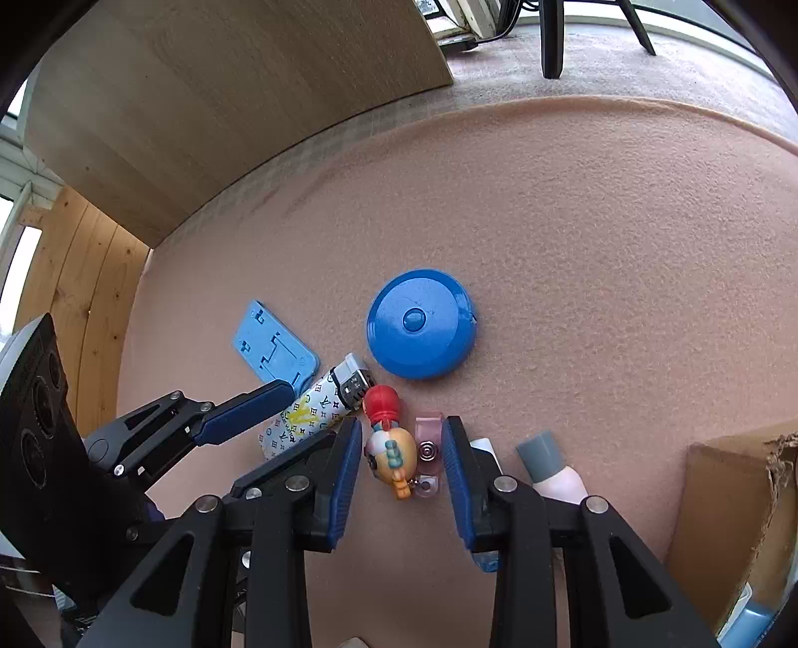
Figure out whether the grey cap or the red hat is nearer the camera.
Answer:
grey cap
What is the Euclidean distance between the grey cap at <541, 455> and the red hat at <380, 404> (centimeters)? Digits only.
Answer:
7
